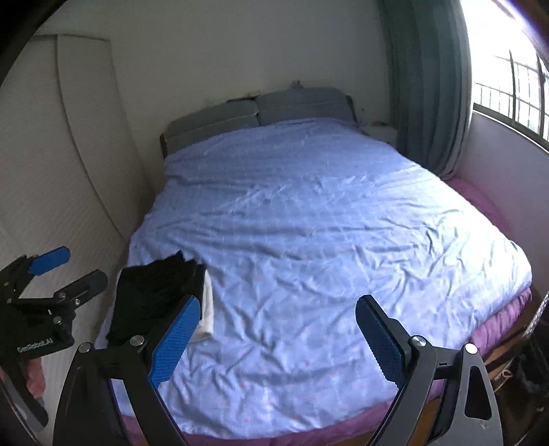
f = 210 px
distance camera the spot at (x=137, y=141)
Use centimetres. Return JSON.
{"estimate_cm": 178.9}
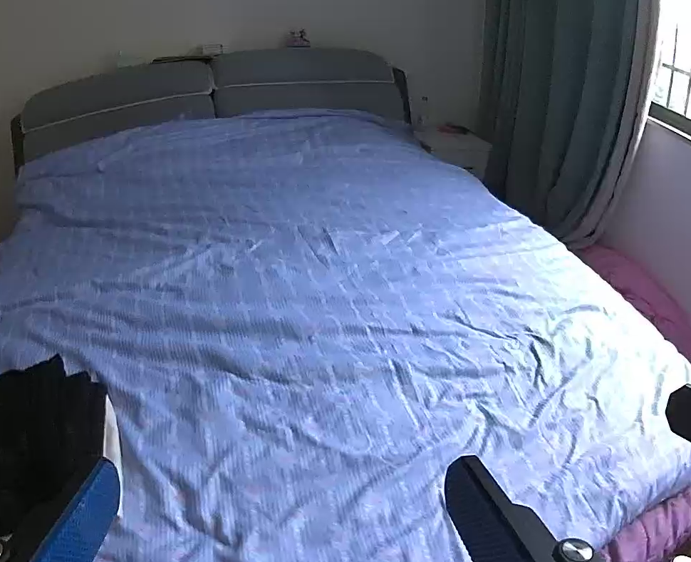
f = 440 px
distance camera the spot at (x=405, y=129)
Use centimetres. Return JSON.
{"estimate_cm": 203.8}
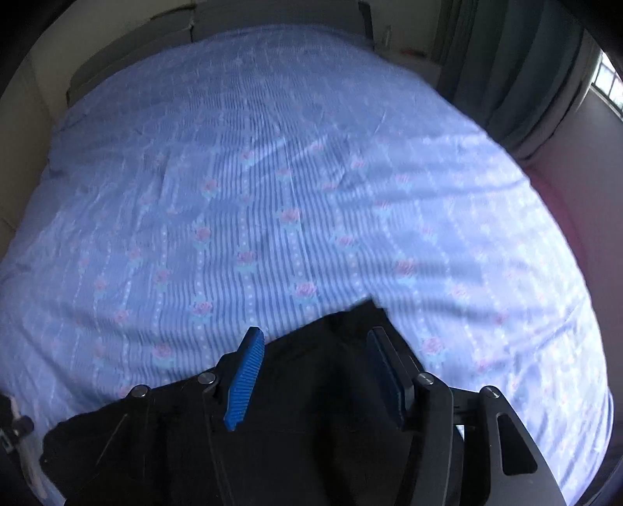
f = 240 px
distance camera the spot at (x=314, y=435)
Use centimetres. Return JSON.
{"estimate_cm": 16.2}
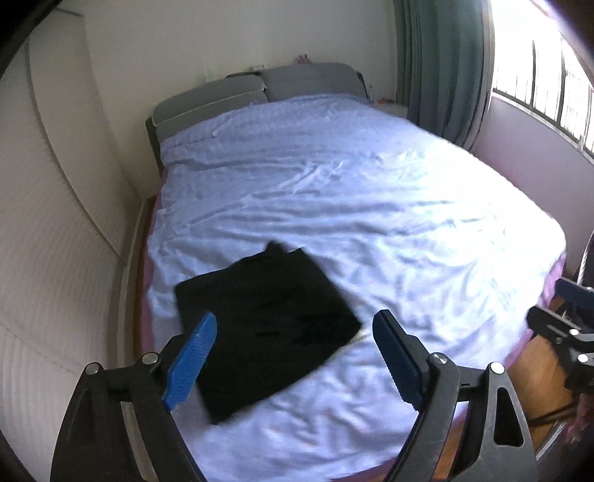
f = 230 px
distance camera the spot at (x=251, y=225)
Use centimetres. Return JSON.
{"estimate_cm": 65.8}
